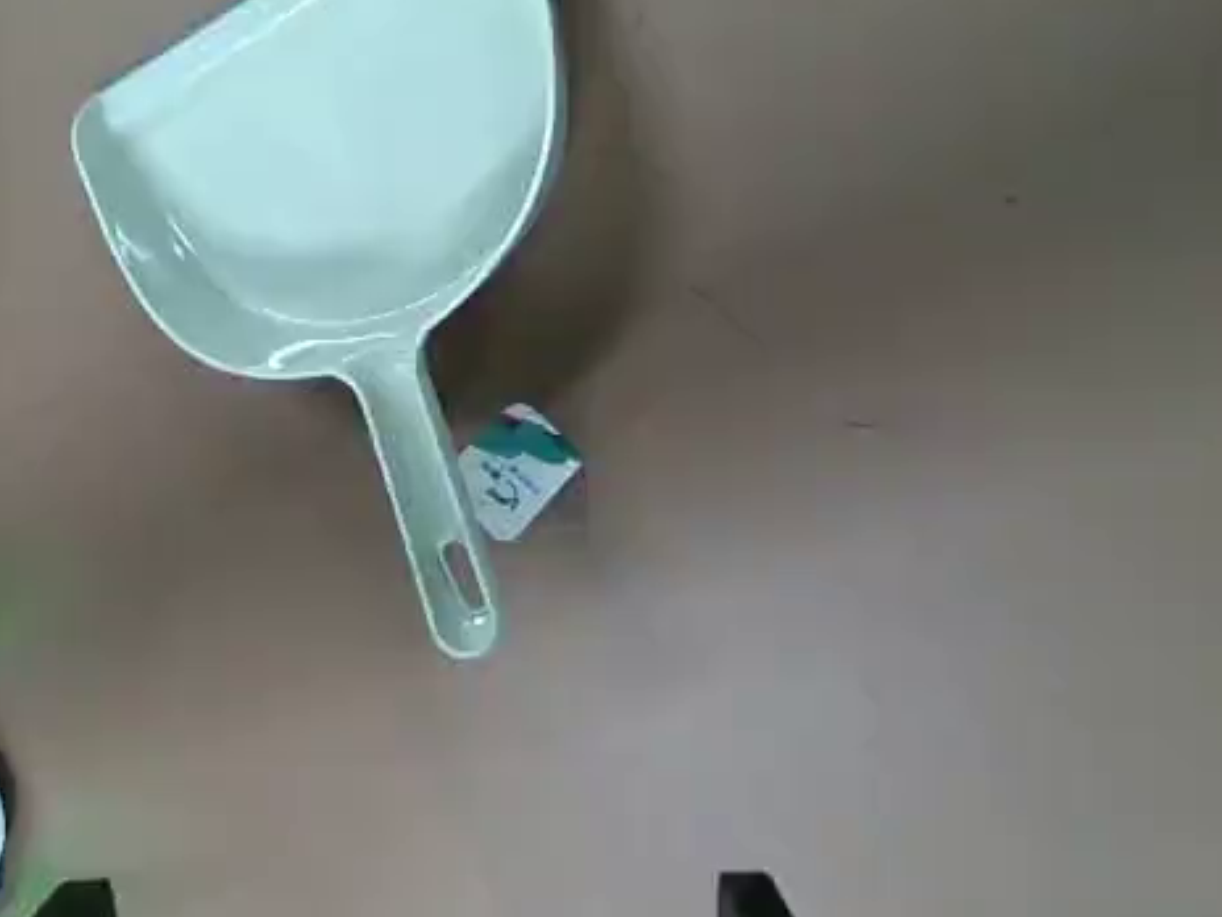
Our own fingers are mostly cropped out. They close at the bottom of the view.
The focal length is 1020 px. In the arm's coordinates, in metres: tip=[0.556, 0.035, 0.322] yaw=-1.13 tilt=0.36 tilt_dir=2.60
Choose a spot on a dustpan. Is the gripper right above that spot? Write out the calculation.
Dustpan: pixel (327, 164)
Going straight down, the gripper lands at: (680, 432)
Gap right in the image ~ -0.161 m
Gap up in the image ~ 0.114 m
Image right, in the arm's axes = (cos(yaw), sin(yaw)) = (cos(-1.13), sin(-1.13)) = (0.427, -0.904)
Image up, in the arm's axes = (-sin(yaw), cos(yaw)) = (0.904, 0.427)
Move = gap right * image right + gap up * image up = -0.161 * (0.427, -0.904) + 0.114 * (0.904, 0.427) = (0.034, 0.194) m
Goal = tip + move = (0.556, 0.035) + (0.034, 0.194) = (0.590, 0.229) m
Length of the move = sqrt(0.034**2 + 0.194**2) = 0.197 m
Lined up (within 0.02 m)? 0.197 >= 0.02, so no
